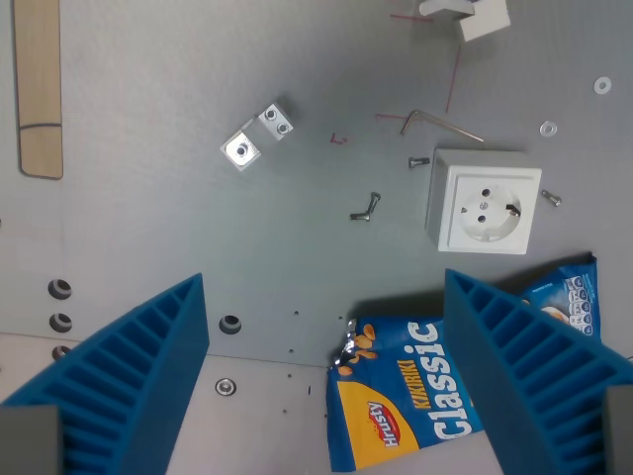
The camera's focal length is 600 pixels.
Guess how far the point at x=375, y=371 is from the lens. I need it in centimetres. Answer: 43.9 cm from the camera.
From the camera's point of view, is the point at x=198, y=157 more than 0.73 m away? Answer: nope
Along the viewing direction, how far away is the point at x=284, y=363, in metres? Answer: Roughly 0.496 m.
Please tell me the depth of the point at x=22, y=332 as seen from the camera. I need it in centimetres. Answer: Close to 48.5 cm.
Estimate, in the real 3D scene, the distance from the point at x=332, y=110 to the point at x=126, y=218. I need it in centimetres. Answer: About 17.2 cm, straight-line.
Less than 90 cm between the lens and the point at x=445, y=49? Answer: yep
